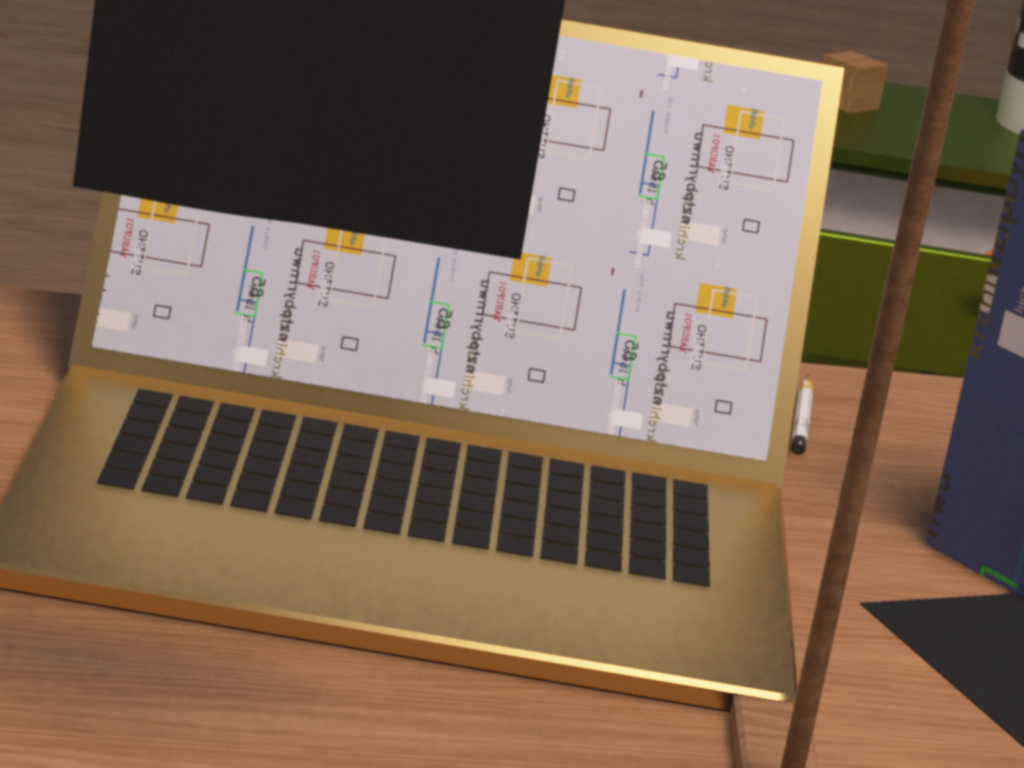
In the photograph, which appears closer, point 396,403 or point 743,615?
point 743,615

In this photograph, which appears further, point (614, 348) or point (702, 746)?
point (614, 348)

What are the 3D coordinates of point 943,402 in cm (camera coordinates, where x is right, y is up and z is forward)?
(22.3, -1.0, 163.1)

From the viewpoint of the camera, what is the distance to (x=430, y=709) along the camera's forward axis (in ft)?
3.994

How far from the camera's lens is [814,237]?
1.482 meters

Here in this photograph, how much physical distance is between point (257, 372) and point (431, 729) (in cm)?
30.1

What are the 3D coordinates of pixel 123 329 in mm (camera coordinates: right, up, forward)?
(-179, 25, 1457)

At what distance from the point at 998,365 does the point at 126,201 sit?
0.408 meters

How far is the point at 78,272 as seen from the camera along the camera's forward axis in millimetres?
3337

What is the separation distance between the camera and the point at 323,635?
1.251m

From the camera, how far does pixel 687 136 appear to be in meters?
1.489

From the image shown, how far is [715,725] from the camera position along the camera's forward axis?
1.244m

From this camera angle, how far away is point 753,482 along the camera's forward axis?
1.455 meters

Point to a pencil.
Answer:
(802, 417)

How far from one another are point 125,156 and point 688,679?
33.0cm

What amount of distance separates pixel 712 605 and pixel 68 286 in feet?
6.747

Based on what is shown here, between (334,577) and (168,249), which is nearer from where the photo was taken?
(334,577)

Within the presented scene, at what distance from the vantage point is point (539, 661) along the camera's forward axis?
1.251 metres
